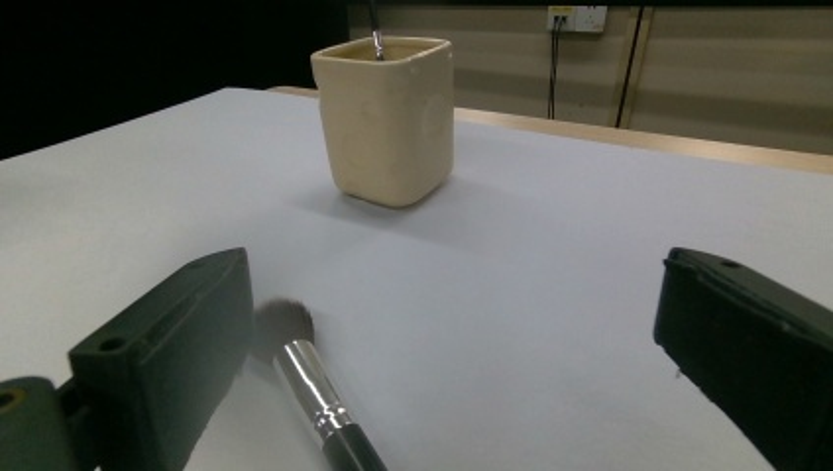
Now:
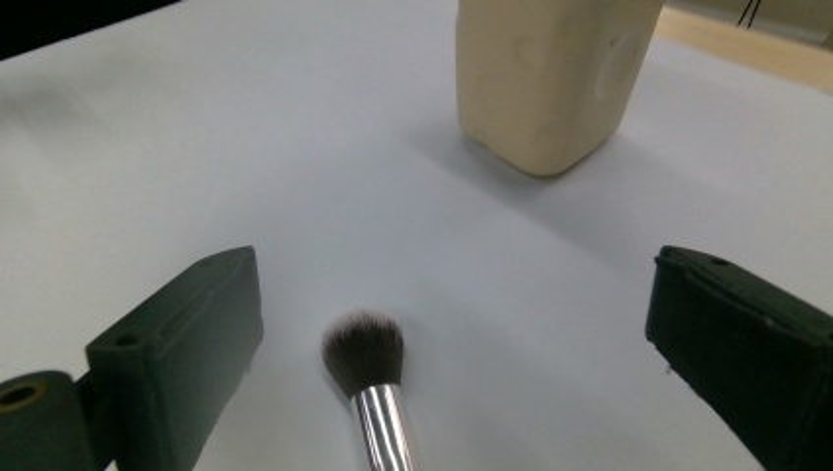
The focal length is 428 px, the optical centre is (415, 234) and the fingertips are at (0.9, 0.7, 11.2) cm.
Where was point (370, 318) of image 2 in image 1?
[283, 299]
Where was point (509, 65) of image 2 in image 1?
[361, 123]
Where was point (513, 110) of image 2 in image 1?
[371, 156]
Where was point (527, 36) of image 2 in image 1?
[367, 101]
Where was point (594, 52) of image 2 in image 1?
[414, 106]
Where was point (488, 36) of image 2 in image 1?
[342, 107]
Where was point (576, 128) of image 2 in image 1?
[418, 163]
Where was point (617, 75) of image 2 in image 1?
[437, 126]
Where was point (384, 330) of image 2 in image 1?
[294, 305]
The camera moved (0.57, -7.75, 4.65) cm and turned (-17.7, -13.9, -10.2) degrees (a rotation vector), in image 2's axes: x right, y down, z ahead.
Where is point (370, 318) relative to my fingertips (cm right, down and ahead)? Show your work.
Same point in image 1: (283, 299)
Lens distortion: small
Corrected for the turn = (283, 299) rotated by (17.7, 13.9, 10.2) degrees = (393, 151)
Disparity in y = 151 - 318 = -167 px
Pixels from centre = 151 - 234 = -83 px
Depth = (focal length * move down - pixels from centre * move ahead) / disparity = (428 * (-7.75) - (-83) * 4.65) / (-167) = (-3317 - (-385.95)) / (-167) = -2931.05 / (-167) = 17.6 cm
Right of the camera = (x - centre x) * depth / focal length = (370 - 415) * 17.6 / 428 = -1.9 cm
Down from the camera = (y - centre y) * depth / focal length = (318 - 234) * 17.6 / 428 = 3.5 cm
From the fingertips = (right, down, depth) - fingertips = (-1.9, 3.5, 17.6) - (0.9, 0.7, 11.2) = (-2.8, 2.8, 6.4) cm
Would the fingertips close on that exact spot? no
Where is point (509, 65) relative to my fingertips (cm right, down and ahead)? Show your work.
Same point in image 1: (361, 123)
Lens distortion: small
Corrected for the turn = (361, 123) rotated by (17.7, 13.9, 10.2) degrees = (502, -36)
Disparity in y = -36 - 65 = -101 px
Pixels from centre = -36 - 234 = -270 px
Depth = (focal length * move down - pixels from centre * move ahead) / disparity = (428 * (-7.75) - (-270) * 4.65) / (-101) = (-3317 - (-1255.5)) / (-101) = -2061.5 / (-101) = 20.4 cm
Right of the camera = (x - centre x) * depth / focal length = (509 - 415) * 20.4 / 428 = 4.5 cm
Down from the camera = (y - centre y) * depth / focal length = (65 - 234) * 20.4 / 428 = -8.1 cm
From the fingertips = (right, down, depth) - fingertips = (4.5, -8.1, 20.4) - (0.9, 0.7, 11.2) = (3.6, -8.8, 9.2) cm
Would the fingertips close on that exact spot? no
